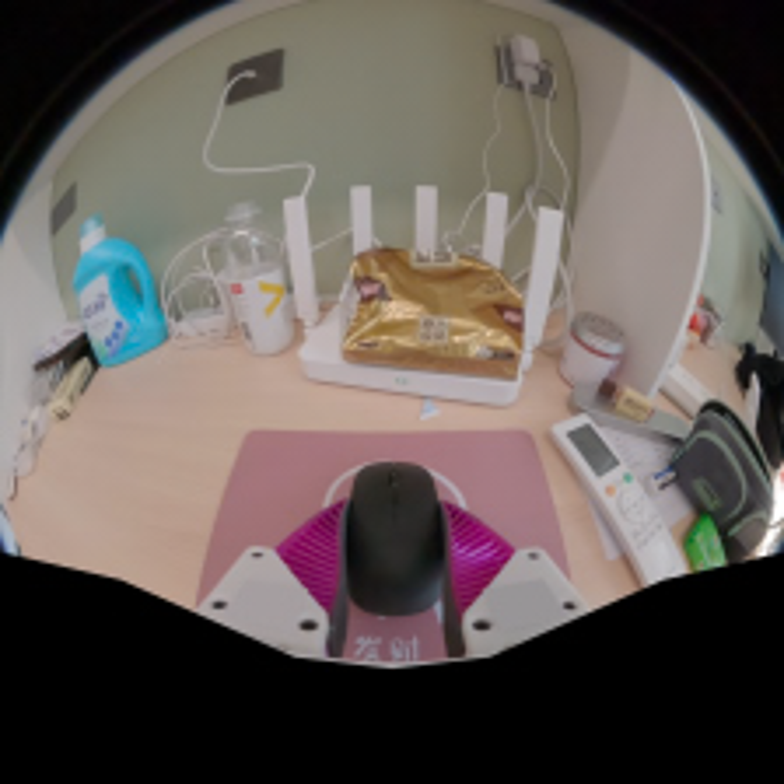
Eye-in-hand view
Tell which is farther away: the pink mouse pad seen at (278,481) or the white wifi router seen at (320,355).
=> the white wifi router
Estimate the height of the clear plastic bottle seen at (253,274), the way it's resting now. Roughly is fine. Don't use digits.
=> seventeen centimetres
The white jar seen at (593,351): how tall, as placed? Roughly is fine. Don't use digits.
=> seven centimetres
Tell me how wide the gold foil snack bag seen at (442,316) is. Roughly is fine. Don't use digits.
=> nine centimetres
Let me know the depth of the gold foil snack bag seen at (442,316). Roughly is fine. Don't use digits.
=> twenty-five centimetres
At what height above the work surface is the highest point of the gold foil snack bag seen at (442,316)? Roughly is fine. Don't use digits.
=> twelve centimetres
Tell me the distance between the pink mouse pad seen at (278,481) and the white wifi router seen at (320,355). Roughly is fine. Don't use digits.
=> thirteen centimetres
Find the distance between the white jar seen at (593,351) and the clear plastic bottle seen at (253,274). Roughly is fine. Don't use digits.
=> thirty-six centimetres
